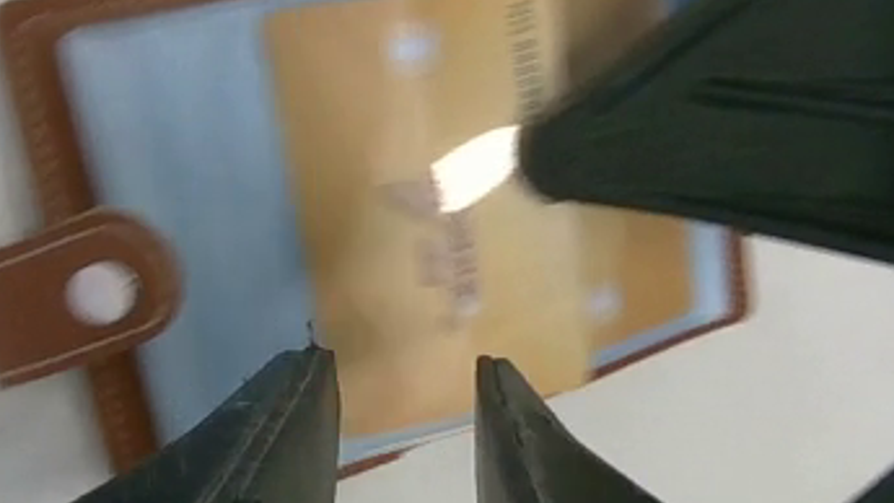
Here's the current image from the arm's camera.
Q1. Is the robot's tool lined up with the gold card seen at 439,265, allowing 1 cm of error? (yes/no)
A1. No

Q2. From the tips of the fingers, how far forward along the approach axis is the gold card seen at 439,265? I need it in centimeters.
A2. Around 4.5 cm

